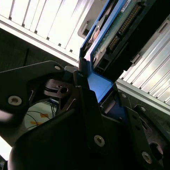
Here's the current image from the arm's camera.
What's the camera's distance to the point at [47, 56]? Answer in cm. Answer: Roughly 132.4cm.
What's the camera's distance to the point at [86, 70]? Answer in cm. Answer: Roughly 13.8cm.
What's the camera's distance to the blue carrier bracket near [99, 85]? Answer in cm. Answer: Roughly 13.4cm.
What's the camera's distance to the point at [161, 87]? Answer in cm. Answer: Roughly 49.9cm.
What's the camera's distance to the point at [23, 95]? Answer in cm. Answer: Roughly 7.2cm.
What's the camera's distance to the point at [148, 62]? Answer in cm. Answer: Roughly 45.2cm.
